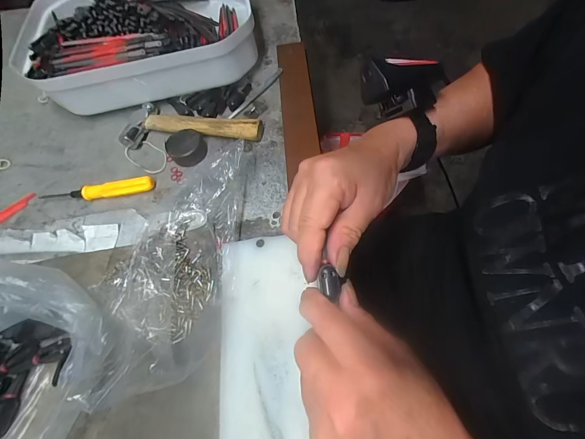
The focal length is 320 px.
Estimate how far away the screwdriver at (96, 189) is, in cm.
33.1
